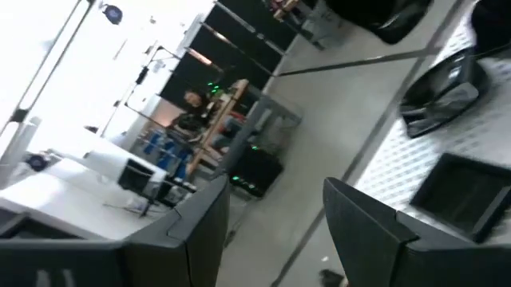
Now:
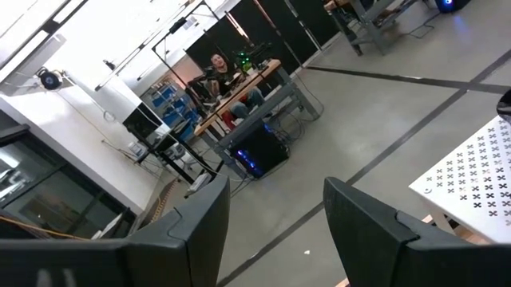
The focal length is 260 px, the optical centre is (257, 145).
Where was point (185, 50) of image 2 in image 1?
[159, 95]
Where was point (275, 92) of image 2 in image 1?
[253, 108]
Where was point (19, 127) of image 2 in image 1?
[19, 216]
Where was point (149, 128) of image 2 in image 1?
[144, 181]
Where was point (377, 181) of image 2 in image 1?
hidden
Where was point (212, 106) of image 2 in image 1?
[198, 140]
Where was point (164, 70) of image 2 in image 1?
[145, 119]
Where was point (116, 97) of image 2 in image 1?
[105, 159]
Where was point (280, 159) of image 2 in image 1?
[276, 172]
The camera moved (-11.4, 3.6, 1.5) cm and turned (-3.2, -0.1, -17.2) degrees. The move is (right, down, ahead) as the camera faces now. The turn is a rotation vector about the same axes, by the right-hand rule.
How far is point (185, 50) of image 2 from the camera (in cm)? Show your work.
Match in image 1: (159, 95)
Lens distortion: small
Corrected for the turn = (159, 95) rotated by (3.2, 0.1, 17.2) degrees = (180, 53)
Shift in x = 180 - 185 = -5 px, too small to triangulate
Estimated depth ~ 434.1 cm
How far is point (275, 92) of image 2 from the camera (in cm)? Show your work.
Match in image 1: (253, 108)
Lens distortion: small
Corrected for the turn = (253, 108) rotated by (3.2, 0.1, 17.2) degrees = (267, 94)
Shift in x = 267 - 275 = -8 px, too small to triangulate
Estimated depth ~ 312.3 cm
